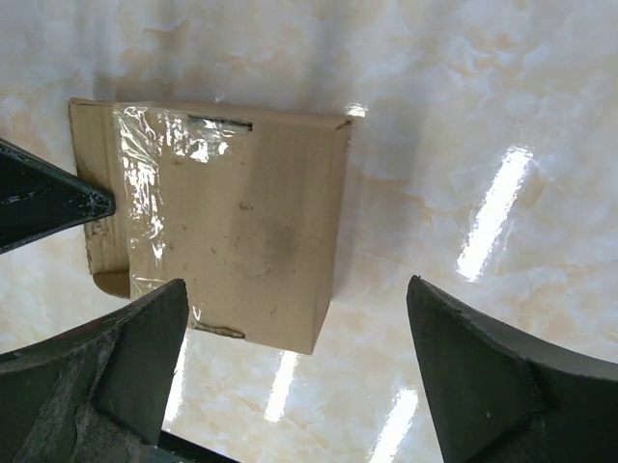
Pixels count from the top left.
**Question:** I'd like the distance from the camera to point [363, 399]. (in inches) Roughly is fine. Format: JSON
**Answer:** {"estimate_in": 10}

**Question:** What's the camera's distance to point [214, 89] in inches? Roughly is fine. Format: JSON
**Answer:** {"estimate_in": 9}

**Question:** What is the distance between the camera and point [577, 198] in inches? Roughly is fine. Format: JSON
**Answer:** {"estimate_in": 8}

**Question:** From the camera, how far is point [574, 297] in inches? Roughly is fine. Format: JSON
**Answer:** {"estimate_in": 8}

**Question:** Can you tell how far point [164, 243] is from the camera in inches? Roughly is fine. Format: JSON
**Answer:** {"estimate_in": 7}

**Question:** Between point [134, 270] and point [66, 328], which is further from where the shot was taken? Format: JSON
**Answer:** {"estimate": "point [66, 328]"}

